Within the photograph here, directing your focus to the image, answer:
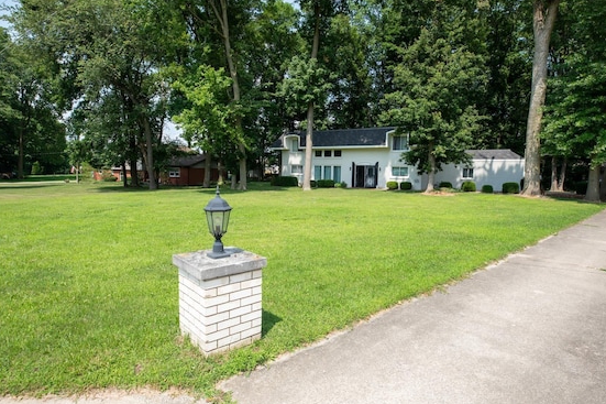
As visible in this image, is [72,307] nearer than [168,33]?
Yes

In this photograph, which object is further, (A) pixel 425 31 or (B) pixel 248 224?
(A) pixel 425 31

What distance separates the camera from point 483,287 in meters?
5.02

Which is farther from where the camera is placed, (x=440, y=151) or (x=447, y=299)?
(x=440, y=151)

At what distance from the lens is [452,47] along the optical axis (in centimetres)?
2379

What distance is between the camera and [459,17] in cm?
2235

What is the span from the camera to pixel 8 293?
14.8 feet

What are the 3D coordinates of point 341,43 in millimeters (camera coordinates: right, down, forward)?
(3182, -13042, 26916)

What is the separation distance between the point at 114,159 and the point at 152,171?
301 centimetres

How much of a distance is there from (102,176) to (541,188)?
50181mm

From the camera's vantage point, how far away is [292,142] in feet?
110

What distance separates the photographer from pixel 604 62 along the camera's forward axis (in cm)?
1669

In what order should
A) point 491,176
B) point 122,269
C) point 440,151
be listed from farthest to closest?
point 491,176
point 440,151
point 122,269

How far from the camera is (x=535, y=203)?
1696cm

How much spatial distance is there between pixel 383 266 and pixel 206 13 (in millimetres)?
24254

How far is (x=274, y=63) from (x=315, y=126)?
738 centimetres

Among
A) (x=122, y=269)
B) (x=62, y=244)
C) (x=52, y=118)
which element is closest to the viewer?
(x=122, y=269)

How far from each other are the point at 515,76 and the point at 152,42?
109 feet

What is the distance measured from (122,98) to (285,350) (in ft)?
97.2

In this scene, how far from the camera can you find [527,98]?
103 ft

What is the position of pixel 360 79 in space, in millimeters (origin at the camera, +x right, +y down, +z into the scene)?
(6328, -13476, 36157)

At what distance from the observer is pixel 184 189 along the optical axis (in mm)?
26365

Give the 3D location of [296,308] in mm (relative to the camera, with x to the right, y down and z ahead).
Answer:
(-79, 1306, 4091)
